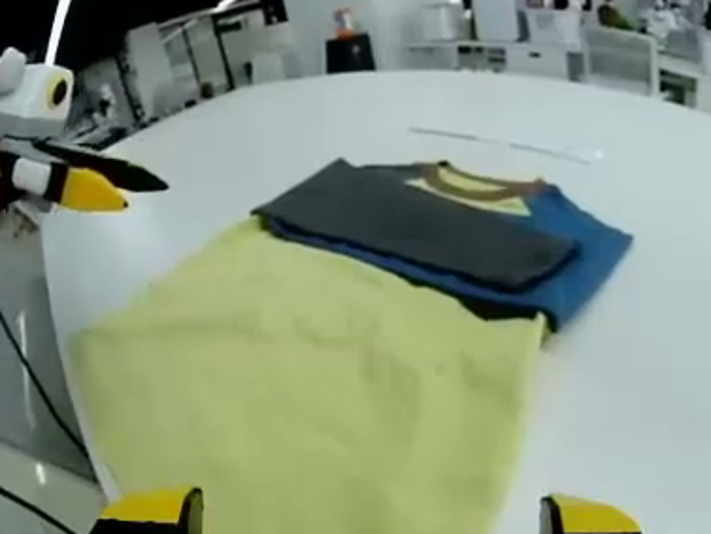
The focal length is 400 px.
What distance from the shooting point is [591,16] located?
4028 millimetres

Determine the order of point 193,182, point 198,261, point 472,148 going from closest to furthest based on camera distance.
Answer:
point 198,261 < point 472,148 < point 193,182

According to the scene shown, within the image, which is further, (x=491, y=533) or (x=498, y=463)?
(x=498, y=463)

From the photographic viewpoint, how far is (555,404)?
0.18 metres

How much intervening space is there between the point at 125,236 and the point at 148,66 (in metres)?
5.77

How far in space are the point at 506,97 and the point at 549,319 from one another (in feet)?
2.26

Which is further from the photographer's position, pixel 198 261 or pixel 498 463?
pixel 198 261

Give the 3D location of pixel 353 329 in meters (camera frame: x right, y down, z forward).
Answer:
(-0.001, 0.040, 0.255)

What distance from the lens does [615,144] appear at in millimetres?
468

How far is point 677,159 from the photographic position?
41.2 cm

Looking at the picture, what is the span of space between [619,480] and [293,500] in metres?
0.15

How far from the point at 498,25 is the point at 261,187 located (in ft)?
7.71

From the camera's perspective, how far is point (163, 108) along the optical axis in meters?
5.00

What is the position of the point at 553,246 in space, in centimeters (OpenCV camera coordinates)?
(15.1, -1.9, 28.1)

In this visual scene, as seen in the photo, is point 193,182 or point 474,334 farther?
point 193,182

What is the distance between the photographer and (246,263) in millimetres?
353

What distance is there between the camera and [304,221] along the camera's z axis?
0.38 m

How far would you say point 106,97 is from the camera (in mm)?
4528

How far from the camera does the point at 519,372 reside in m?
0.19

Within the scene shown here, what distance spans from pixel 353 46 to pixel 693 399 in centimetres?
295.7

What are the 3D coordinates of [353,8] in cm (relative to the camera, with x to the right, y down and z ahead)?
(-1.7, -199.2, 260.3)

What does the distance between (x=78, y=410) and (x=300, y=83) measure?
4.742 feet

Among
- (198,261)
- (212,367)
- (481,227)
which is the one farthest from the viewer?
(198,261)
